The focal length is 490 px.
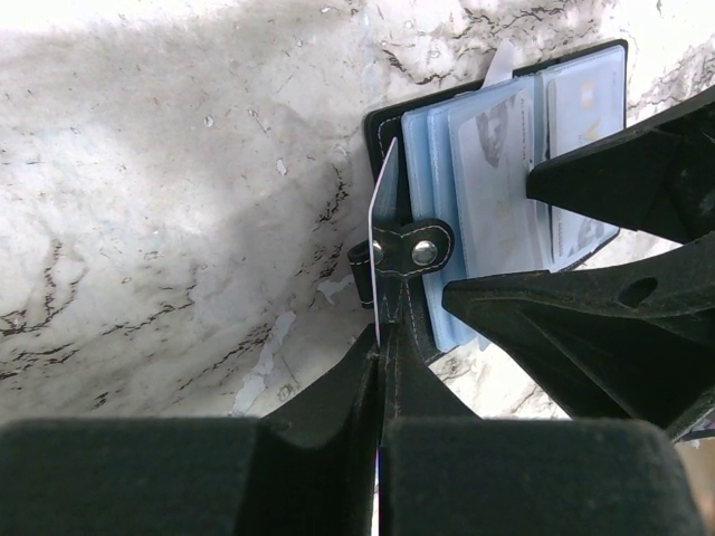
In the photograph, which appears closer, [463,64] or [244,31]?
[244,31]

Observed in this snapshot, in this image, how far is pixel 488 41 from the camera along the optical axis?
179mm

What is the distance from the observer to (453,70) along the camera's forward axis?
0.173 m

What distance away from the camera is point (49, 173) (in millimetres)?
116

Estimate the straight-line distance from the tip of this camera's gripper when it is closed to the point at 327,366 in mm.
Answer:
35

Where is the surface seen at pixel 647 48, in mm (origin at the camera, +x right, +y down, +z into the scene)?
(154, -117, 241)

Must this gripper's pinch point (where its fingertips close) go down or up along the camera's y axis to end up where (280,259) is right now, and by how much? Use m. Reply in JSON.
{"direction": "up", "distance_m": 0.023}

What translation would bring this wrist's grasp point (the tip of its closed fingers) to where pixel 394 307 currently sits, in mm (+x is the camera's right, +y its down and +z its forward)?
(5, -6, 23)

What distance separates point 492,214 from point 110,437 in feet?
0.554

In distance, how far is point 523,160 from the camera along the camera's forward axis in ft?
0.635

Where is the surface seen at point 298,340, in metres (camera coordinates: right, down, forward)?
(-0.019, 0.024, 0.165)

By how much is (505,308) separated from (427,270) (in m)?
0.037

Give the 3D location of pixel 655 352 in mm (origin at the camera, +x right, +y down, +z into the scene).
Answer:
(77, 22, 118)

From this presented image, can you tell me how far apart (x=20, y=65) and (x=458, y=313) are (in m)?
0.132

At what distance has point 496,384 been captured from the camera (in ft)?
0.780

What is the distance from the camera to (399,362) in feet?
0.354

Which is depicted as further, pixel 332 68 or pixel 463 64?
pixel 463 64

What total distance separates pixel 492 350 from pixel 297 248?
11.9 centimetres

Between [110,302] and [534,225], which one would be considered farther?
[534,225]

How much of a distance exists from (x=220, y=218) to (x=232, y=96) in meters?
0.033

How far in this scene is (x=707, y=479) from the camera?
538mm

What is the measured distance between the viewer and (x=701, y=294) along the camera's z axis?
8.5cm

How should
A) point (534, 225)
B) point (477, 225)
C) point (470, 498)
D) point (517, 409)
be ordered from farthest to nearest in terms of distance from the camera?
1. point (517, 409)
2. point (534, 225)
3. point (477, 225)
4. point (470, 498)

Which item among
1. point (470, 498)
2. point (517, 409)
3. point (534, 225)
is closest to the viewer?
point (470, 498)

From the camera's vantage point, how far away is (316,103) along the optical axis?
148 millimetres

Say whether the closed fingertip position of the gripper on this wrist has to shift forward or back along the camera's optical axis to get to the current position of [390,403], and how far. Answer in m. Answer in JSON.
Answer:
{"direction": "back", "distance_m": 0.064}

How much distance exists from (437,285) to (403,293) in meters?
0.015
